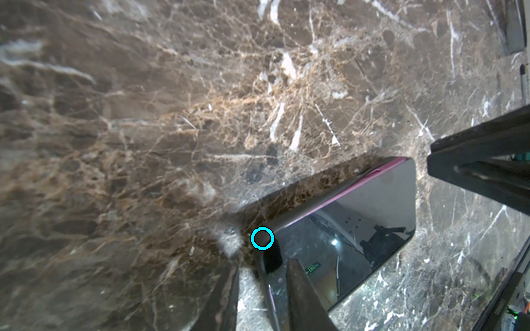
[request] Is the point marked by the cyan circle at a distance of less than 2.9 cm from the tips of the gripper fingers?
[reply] yes
